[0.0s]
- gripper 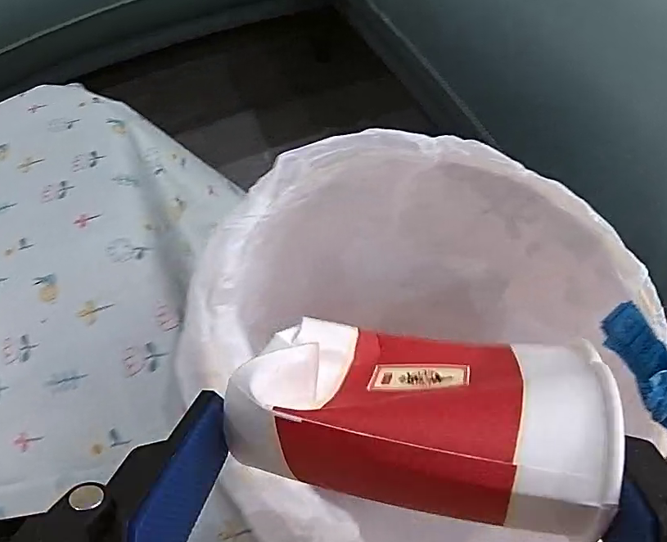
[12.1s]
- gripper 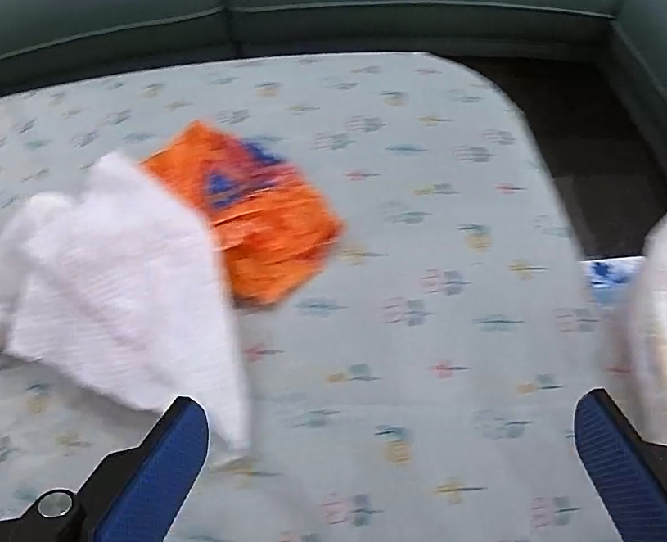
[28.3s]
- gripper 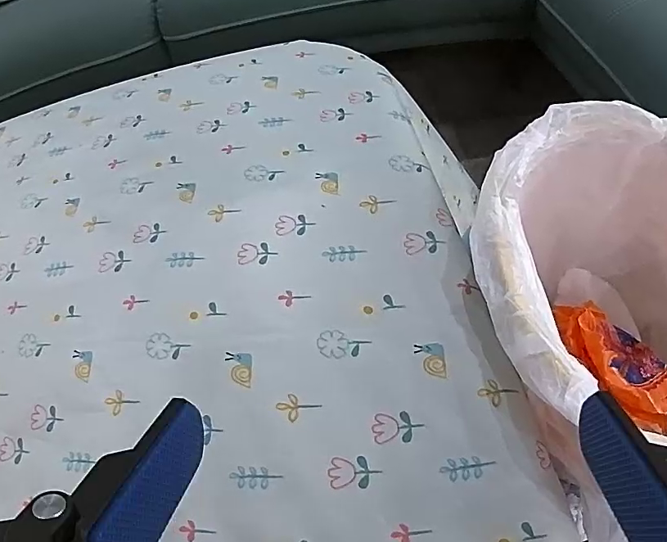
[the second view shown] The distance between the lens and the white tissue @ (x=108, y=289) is 229 mm.
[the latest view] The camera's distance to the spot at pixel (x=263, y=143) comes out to 354 mm.
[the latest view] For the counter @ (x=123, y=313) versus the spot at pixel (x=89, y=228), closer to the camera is the counter @ (x=123, y=313).
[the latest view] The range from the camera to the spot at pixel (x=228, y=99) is 394 mm.
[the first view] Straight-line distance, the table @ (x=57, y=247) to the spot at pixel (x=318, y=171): 163 mm.
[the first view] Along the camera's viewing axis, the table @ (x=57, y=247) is 270 mm out.
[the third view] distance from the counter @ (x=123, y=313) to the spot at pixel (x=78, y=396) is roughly 57 mm
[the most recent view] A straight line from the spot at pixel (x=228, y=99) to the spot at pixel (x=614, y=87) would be 550 mm long.
